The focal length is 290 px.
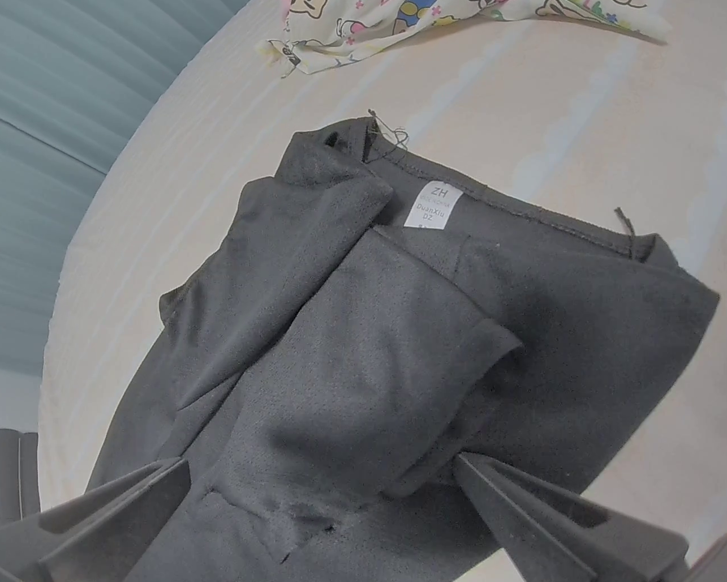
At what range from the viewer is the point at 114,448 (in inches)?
7.32

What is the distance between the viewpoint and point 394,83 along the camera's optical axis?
0.195 meters

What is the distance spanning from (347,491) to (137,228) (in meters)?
0.455

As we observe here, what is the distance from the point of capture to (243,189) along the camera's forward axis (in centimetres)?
19.9

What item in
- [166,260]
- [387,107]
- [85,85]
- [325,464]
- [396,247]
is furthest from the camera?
[85,85]

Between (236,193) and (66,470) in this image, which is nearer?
(236,193)

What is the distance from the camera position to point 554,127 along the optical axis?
13.0cm

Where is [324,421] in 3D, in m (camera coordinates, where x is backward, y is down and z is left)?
(-0.114, 0.054, 0.015)

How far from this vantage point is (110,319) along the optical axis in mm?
303

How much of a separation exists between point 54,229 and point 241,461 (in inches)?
70.43

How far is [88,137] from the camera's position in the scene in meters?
0.894

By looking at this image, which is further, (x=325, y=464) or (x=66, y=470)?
(x=66, y=470)

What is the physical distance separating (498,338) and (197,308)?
17.9 cm

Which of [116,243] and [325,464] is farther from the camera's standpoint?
[116,243]

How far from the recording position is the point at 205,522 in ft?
0.392

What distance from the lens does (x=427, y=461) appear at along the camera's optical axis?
9.3 centimetres

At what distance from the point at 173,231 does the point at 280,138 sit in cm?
15.8

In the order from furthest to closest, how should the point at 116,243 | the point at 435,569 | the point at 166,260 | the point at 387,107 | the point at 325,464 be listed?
the point at 116,243, the point at 166,260, the point at 387,107, the point at 325,464, the point at 435,569

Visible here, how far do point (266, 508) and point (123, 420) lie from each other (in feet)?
0.641

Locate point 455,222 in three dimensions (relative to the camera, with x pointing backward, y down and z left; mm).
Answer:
(-132, -31, -42)

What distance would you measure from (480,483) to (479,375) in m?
0.035

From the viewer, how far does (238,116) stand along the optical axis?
305mm

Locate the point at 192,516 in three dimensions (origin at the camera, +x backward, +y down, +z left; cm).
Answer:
(-12.5, 13.4, 9.8)
